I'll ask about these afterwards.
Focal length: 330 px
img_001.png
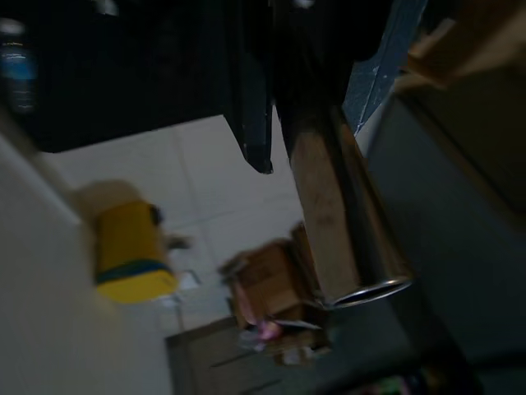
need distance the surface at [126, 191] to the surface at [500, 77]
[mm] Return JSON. {"estimate_mm": 1100}
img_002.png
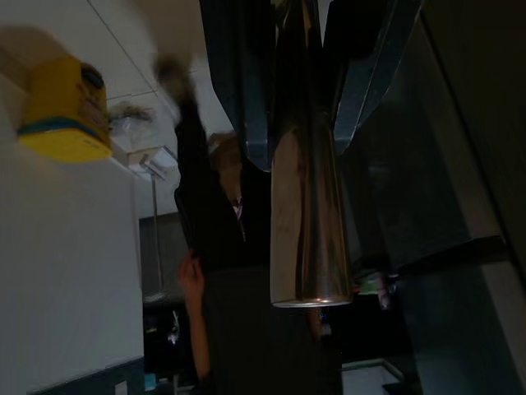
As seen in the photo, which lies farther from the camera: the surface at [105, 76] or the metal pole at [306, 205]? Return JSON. {"estimate": "surface at [105, 76]"}
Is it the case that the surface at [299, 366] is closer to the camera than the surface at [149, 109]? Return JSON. {"estimate": true}
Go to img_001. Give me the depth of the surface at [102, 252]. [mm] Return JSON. {"estimate_mm": 855}
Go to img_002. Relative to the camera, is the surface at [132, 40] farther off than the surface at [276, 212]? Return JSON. {"estimate": true}
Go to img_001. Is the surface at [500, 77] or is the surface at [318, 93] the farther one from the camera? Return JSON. {"estimate": "surface at [500, 77]"}
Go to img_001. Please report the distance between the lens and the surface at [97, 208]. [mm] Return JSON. {"estimate_mm": 897}
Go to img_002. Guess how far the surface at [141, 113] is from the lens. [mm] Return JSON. {"estimate_mm": 1138}
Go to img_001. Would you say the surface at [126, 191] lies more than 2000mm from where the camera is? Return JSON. {"estimate": false}
